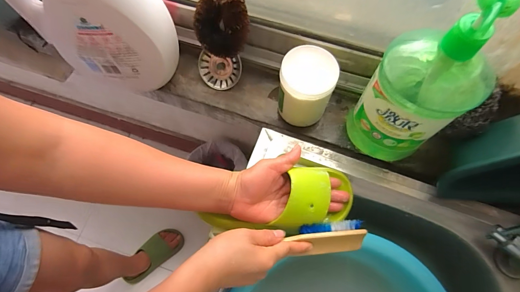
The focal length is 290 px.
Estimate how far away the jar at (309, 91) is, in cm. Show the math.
Edges: (307, 45), (307, 127)
Actual size ≈ 13.0 cm
Size in pixels = 127 − 45 = 82 px
Depth = focal length × actual size ÷ size in pixels = 290 × 13.0 ÷ 82 = 46.0 cm
